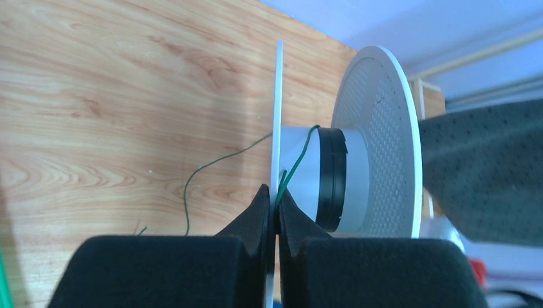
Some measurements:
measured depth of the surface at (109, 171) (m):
0.325
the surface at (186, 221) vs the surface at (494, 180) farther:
surface at (494, 180)
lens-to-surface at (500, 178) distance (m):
0.460
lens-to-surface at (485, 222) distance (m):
0.576
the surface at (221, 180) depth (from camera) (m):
0.400
